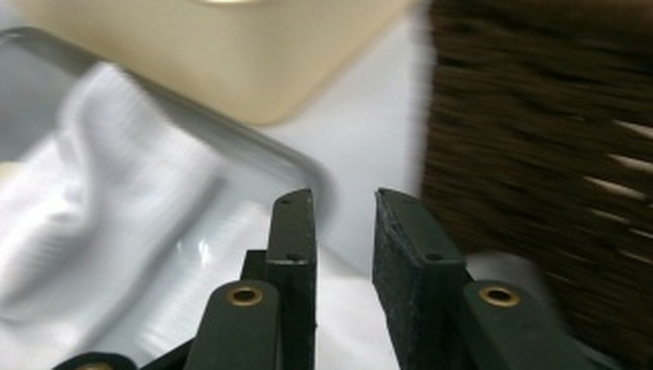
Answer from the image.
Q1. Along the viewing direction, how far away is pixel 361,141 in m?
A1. I'd say 0.231 m.

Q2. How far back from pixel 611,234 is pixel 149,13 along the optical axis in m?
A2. Roughly 0.092 m.

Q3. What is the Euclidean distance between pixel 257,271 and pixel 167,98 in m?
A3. Around 0.206 m, point to point.

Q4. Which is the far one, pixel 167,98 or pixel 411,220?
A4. Pixel 167,98 lies farther out.

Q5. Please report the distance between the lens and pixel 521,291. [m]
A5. 0.072 m, roughly.

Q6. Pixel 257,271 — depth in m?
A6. It's about 0.083 m away.

